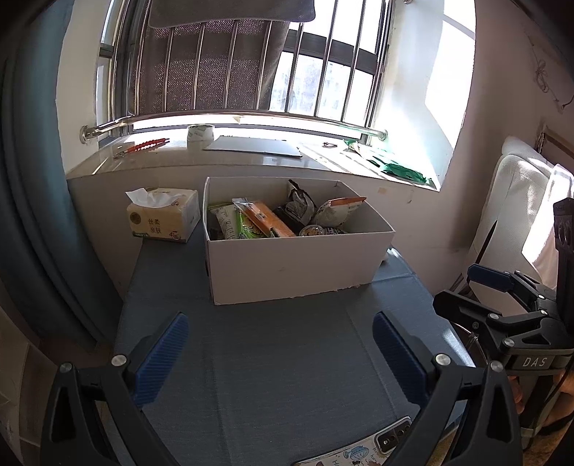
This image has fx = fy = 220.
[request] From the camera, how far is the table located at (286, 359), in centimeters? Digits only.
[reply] 25.6
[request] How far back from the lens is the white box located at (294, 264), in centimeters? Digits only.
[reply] 30.1
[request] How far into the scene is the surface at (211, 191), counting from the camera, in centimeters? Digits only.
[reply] 40.9
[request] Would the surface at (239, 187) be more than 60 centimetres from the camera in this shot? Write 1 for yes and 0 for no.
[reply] 0
